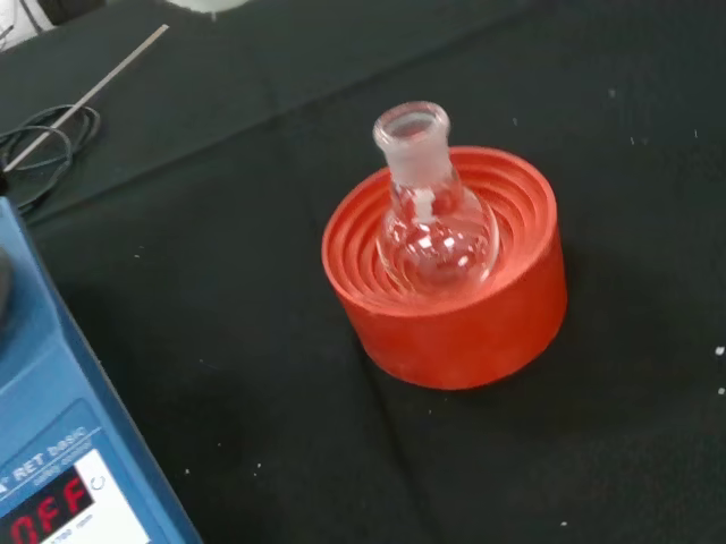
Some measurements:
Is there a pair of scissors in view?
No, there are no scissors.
Need depth of the round-bottom flask seen at column 433, row 221 from the camera. Measure in cm. Roughly is fine.
27 cm.
Relative to the camera, is the surface at column 659, row 254 nearer than the surface at column 251, row 217?
Yes.
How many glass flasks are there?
There is one glass flask.
I'd like the distance from the camera to the surface at column 592, row 387. Measure in cm. Roughly is fine.
26 cm.
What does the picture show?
A clear glass flask sits in a red ringed stand on a black surface, with part of a blue device with a display at the lower left.
